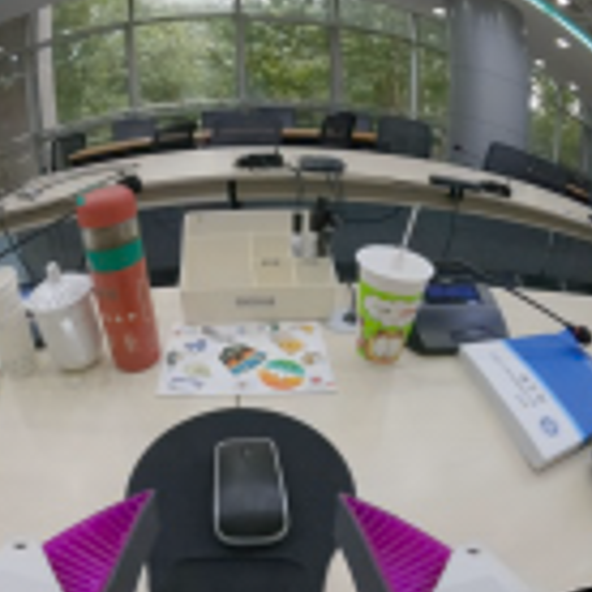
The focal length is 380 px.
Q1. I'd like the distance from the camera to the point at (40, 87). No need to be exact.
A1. 144 inches

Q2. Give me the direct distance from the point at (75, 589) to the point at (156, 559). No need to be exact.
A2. 9 inches

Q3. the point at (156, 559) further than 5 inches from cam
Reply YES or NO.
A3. YES

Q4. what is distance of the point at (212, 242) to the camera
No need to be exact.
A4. 22 inches

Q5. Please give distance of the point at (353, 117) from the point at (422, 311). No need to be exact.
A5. 104 inches

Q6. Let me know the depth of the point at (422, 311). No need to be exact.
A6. 21 inches

